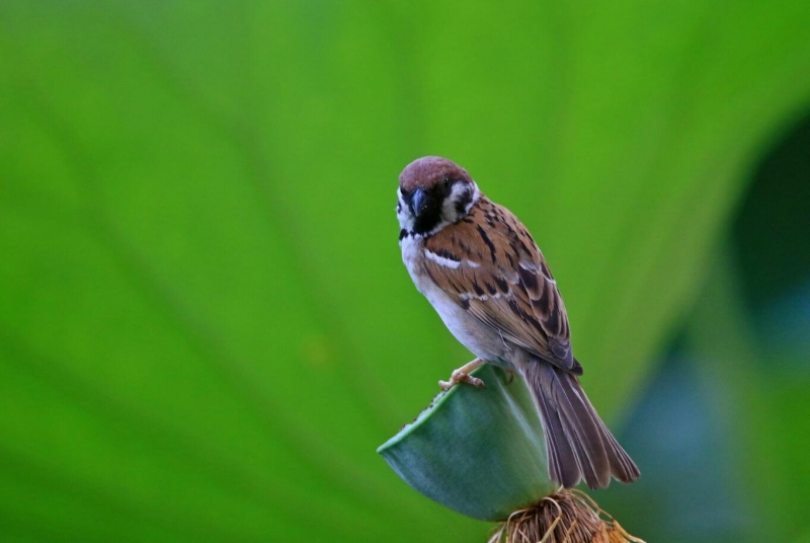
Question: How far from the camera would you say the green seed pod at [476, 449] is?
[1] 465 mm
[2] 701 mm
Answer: [1]

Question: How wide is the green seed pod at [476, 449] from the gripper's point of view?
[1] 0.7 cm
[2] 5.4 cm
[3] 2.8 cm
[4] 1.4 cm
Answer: [2]

